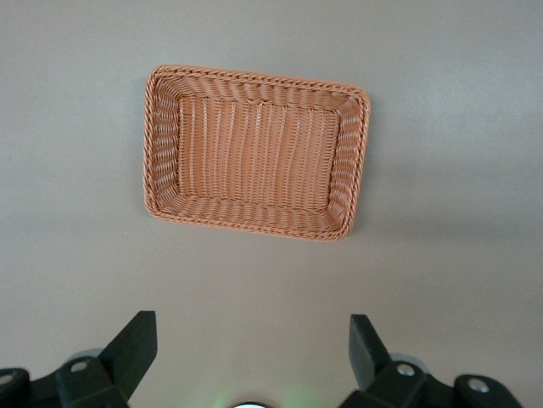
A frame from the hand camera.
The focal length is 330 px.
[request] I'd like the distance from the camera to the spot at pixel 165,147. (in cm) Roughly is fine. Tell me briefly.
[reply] Depth: 55 centimeters.
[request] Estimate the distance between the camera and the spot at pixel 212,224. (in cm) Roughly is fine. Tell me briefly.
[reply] Approximately 54 centimeters.
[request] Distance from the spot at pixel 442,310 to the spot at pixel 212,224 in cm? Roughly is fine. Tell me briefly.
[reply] That's roughly 46 centimeters.
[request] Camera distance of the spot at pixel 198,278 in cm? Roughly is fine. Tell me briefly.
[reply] The spot at pixel 198,278 sits about 63 centimeters away.
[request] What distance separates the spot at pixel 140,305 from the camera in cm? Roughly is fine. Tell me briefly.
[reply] 65 centimeters.
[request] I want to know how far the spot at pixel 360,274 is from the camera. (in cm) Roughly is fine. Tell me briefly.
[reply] Close to 61 centimeters.
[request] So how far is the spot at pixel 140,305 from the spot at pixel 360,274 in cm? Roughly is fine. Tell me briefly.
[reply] My estimate is 43 centimeters.
